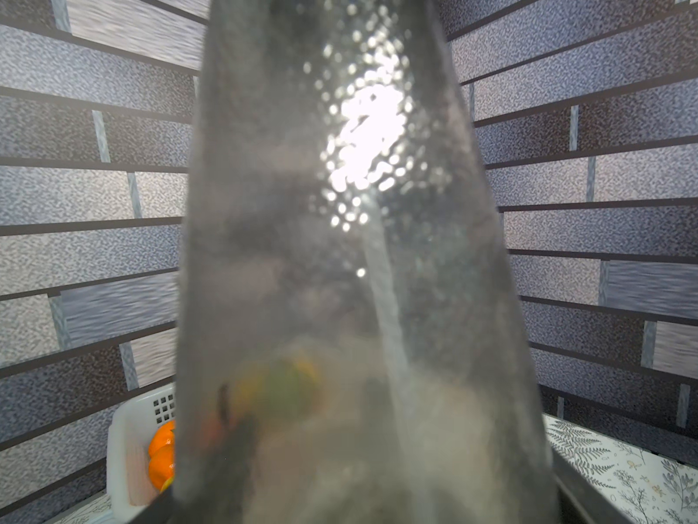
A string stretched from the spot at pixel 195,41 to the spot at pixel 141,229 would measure 34.6 cm.
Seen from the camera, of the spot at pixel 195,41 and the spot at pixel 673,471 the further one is the spot at pixel 195,41.
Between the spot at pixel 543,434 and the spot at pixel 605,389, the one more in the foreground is the spot at pixel 543,434.
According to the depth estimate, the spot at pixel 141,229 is 53.5 cm from the camera.
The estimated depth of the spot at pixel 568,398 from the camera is 55.2 cm.
